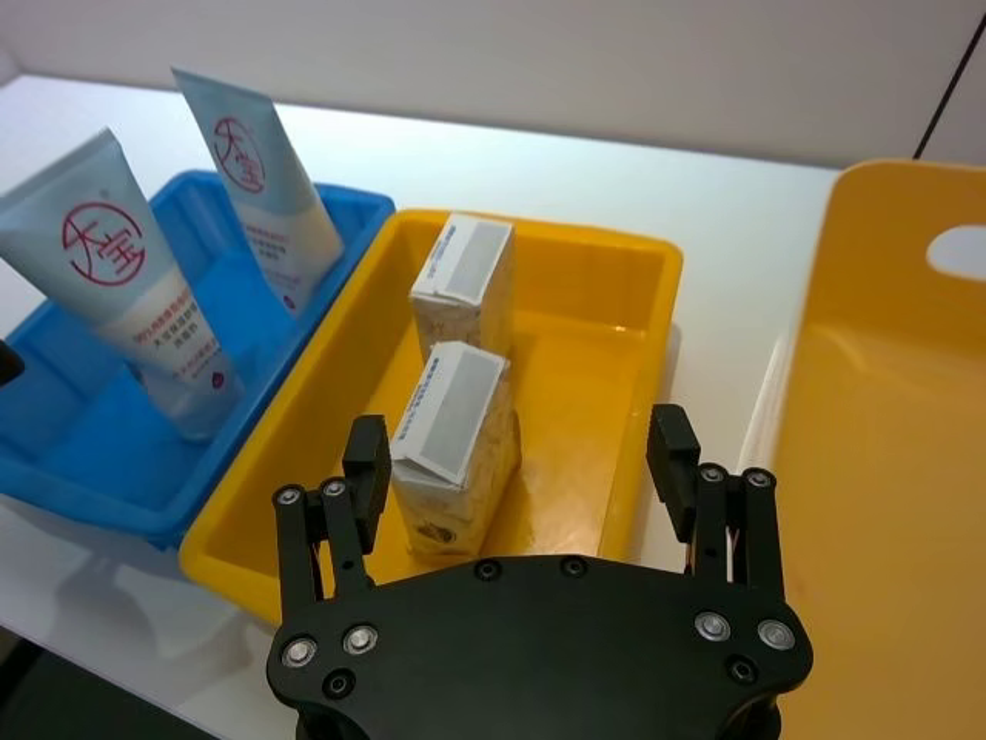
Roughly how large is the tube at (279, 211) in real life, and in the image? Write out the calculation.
Real size ≈ 12.0 cm
Edges: (214, 80), (317, 287)
Apparent size = sqrt((317 - 214)^2 + (287 - 80)^2) = 231 px
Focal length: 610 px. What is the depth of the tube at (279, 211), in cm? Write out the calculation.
Distance = focal length * real size / apparent size = 610 * 12.0 / 231 = 31.7 cm
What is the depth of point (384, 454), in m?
0.17
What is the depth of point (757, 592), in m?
0.11
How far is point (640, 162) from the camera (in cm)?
51.0
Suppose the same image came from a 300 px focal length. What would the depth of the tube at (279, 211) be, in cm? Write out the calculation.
Distance = focal length * real size / apparent size = 300 * 12.0 / 231 = 15.6 cm
